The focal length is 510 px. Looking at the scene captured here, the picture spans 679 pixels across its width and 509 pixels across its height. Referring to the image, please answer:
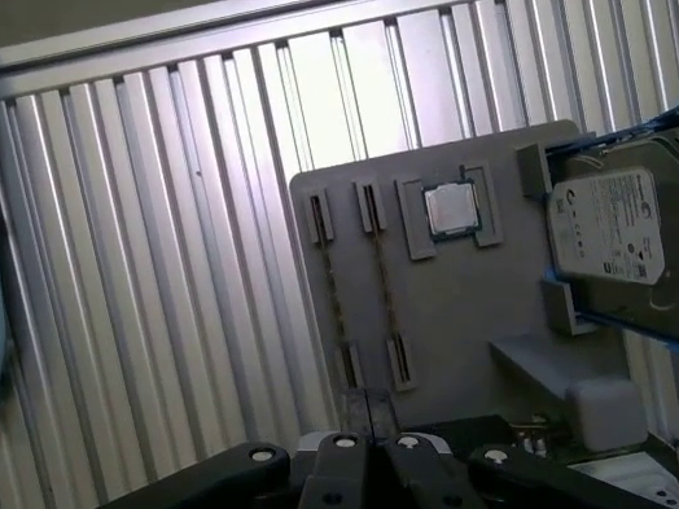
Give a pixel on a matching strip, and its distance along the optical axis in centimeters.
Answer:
(336, 301), 36.0 centimeters

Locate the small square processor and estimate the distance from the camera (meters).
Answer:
(451, 207), 0.349 meters

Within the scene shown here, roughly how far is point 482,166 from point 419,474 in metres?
0.28

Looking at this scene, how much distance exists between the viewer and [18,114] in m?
0.36

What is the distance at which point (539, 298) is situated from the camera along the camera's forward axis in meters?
0.37

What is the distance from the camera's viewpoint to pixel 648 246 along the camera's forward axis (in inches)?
10.03

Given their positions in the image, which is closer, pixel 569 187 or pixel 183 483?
pixel 183 483

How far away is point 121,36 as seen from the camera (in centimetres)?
35.4

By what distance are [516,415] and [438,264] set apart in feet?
0.40

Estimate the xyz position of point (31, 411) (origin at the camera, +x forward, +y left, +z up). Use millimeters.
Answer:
(373, 228, -116)

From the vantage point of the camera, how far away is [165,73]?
1.175ft

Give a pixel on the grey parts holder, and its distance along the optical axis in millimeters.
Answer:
(469, 320), 365 millimeters

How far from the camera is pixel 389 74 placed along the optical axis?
36.0 centimetres

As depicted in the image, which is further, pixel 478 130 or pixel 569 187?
pixel 478 130

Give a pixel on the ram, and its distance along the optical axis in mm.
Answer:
(385, 286), 360 mm

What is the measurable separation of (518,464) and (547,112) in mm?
319

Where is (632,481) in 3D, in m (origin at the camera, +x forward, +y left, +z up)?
(0.364, -0.207, -0.160)

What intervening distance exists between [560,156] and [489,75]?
0.08 m

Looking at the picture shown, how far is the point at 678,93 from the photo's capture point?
36.5 centimetres

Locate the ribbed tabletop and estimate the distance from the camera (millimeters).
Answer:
[171, 254], 365 millimeters

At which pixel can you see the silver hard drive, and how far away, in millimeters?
[626,229], 269 millimeters

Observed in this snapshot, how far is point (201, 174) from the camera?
0.36 m

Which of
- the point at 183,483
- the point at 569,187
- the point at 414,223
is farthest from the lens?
the point at 414,223
